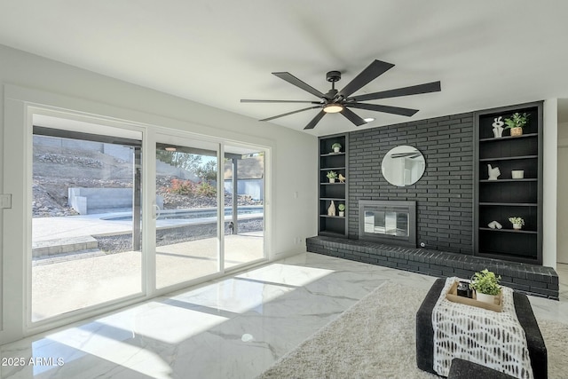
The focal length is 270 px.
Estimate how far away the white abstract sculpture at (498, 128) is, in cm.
400.8
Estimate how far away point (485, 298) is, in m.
2.019
